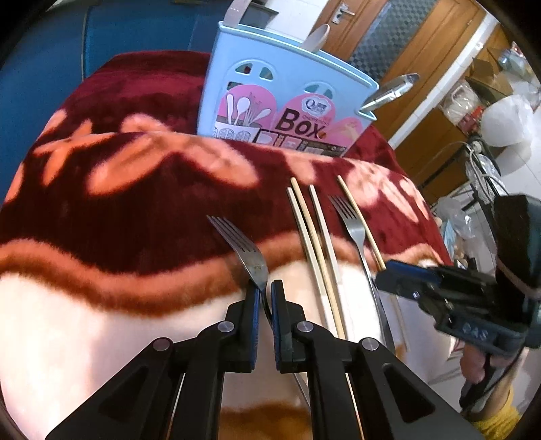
When you look at this picture and think about how far things are from the camera, which would you say is nearer, the steel fork @ (245, 245) or the box @ (284, 98)? Format: JSON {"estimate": "steel fork"}
Depth of point (339, 226) from the viewer? Measure in m. Format: JSON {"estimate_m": 0.174}
Point (295, 134) is how far from the camera? Measure in m. Format: JSON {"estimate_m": 0.195}
